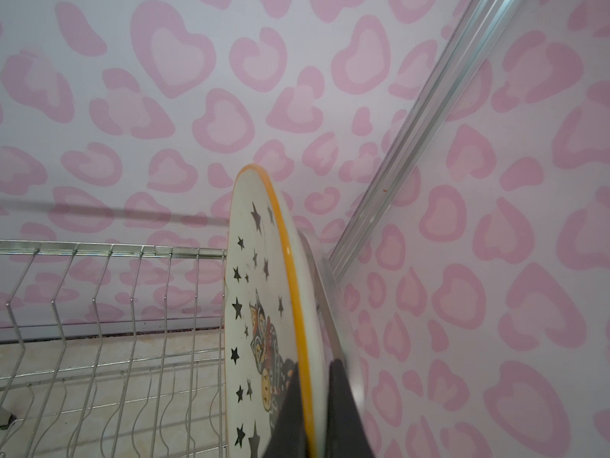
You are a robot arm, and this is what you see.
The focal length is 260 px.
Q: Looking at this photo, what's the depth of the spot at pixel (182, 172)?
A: Approximately 0.343 metres.
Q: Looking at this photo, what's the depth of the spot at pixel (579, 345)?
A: Approximately 0.202 metres.
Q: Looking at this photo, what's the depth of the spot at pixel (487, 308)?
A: Approximately 0.270 metres.
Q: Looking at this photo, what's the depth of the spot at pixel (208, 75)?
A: Approximately 0.278 metres.
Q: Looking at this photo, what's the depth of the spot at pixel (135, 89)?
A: Approximately 0.274 metres.
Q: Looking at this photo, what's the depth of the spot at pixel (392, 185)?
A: Approximately 0.391 metres.
